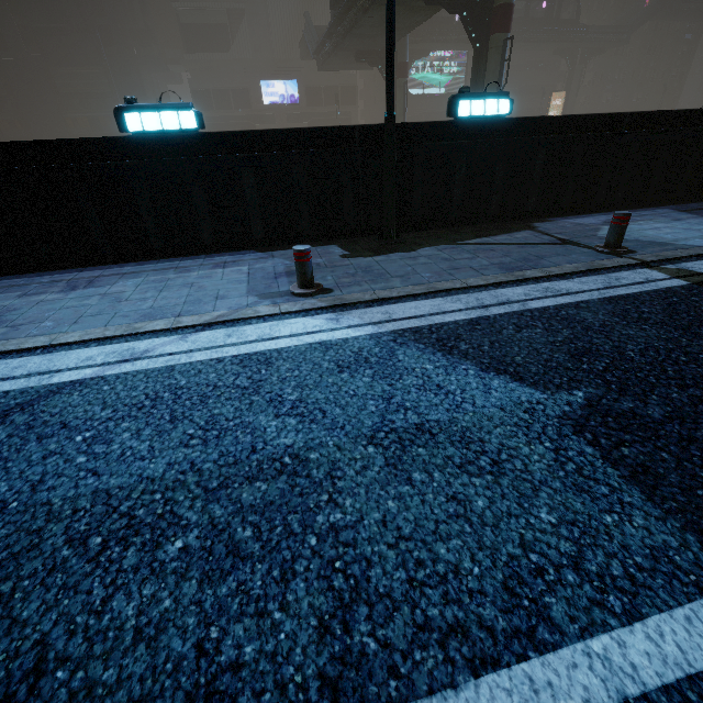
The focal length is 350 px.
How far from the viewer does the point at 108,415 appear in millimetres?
2758

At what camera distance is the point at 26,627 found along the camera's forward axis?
154cm

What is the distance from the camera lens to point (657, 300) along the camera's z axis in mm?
4078

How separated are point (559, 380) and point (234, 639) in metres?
2.77

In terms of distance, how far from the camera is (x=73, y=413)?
9.20ft

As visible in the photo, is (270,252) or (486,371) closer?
(486,371)

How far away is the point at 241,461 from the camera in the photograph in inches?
90.1

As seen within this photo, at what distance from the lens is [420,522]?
6.14 feet

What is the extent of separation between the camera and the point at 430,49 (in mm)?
43438

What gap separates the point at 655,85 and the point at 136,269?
88.3 m

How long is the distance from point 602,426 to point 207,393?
117 inches

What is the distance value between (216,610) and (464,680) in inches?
41.4

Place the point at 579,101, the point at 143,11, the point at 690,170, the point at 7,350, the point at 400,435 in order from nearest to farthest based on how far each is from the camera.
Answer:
the point at 400,435 < the point at 7,350 < the point at 690,170 < the point at 143,11 < the point at 579,101

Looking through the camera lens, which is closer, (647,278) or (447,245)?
(647,278)

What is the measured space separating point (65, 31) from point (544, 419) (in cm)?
6528

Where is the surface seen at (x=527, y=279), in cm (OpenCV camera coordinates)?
(244, -100, 486)

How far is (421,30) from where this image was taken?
39.9 meters

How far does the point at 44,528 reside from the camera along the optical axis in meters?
1.94

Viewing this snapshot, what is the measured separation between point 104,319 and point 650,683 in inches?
214

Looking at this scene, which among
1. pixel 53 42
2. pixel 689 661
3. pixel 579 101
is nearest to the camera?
pixel 689 661

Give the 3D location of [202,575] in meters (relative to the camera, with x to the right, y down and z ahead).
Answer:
(-0.72, 1.08, 1.69)

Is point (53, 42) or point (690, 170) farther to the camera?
point (53, 42)

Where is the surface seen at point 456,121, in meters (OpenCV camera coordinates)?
(2.03, -4.46, 6.81)
